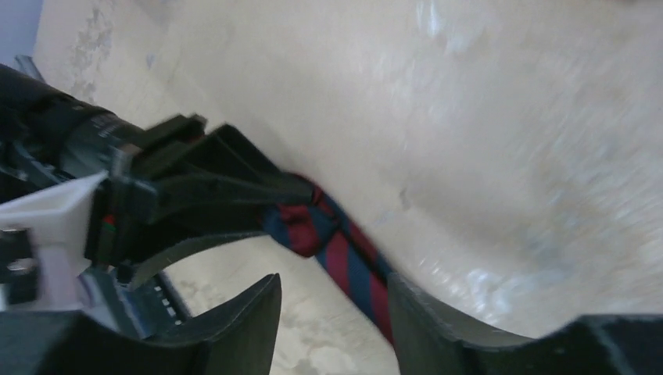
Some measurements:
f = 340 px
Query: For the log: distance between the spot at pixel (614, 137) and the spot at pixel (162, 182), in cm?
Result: That's roughly 22.7 cm.
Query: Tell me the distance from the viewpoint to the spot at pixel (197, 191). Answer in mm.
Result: Around 187 mm.
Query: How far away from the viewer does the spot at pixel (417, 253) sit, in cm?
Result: 22.8 cm from the camera.
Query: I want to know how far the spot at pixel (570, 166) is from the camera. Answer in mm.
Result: Depth: 179 mm.
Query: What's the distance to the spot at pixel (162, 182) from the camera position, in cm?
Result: The depth is 16.5 cm.
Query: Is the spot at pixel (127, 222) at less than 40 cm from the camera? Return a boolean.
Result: true
